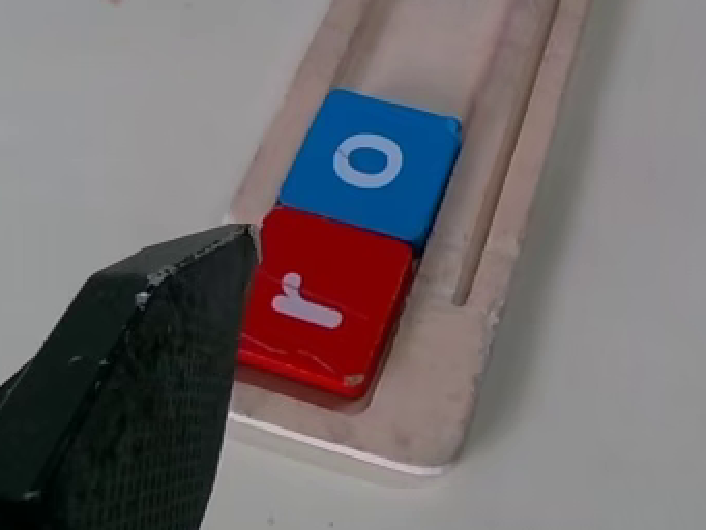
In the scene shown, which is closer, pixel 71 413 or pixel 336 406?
pixel 71 413

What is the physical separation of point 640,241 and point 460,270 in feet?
0.127

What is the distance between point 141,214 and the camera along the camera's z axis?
0.176m

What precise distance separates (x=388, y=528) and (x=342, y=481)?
1.2 centimetres

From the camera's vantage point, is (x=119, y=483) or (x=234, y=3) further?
(x=234, y=3)

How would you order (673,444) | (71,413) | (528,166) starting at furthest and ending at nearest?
(528,166)
(673,444)
(71,413)

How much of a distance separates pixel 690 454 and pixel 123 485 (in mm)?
113

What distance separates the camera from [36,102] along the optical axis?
0.190 metres

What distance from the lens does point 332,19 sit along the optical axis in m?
0.189

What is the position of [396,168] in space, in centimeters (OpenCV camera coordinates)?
(1.0, -2.0, 17.0)

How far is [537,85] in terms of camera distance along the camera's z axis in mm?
179

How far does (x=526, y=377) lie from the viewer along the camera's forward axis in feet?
0.513

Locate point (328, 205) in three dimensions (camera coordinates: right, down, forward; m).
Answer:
(-0.004, -0.012, 0.168)

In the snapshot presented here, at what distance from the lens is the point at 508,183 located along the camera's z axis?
0.170m

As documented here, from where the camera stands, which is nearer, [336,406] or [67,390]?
[67,390]

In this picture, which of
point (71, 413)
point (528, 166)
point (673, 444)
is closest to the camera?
point (71, 413)

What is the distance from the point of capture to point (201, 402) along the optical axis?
8.6 centimetres

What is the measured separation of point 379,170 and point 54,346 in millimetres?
107

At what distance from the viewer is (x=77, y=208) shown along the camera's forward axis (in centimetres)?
17.8

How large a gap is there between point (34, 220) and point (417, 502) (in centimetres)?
9.7

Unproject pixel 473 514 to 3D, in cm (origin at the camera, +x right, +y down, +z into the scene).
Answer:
(2.2, 4.5, 14.9)

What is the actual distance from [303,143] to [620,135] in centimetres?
7.0

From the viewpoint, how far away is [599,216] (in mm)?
168
